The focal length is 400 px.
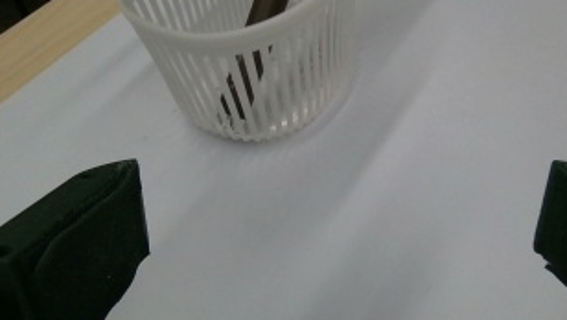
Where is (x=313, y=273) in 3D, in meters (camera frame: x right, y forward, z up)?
(0.016, 0.199, -0.057)

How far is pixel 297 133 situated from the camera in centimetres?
24.8

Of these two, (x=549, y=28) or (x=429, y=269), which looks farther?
(x=549, y=28)

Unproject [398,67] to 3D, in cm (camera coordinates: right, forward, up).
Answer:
(7.9, 27.1, 6.4)

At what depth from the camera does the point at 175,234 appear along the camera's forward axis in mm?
218

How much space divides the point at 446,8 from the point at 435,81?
79 millimetres

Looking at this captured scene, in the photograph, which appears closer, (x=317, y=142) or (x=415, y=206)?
(x=415, y=206)

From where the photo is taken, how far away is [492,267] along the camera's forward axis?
191 mm

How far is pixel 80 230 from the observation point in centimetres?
7.1

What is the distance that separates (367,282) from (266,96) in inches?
4.21

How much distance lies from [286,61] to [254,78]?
0.056 feet

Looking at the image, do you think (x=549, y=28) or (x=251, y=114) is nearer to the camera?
(x=251, y=114)

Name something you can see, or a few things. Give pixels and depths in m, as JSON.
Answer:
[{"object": "basket", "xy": [240, 54], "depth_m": 0.177}]

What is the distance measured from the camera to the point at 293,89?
213mm

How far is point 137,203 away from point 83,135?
0.662ft

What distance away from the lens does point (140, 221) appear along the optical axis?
0.090 metres

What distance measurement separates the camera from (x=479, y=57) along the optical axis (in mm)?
269

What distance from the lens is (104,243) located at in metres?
0.077
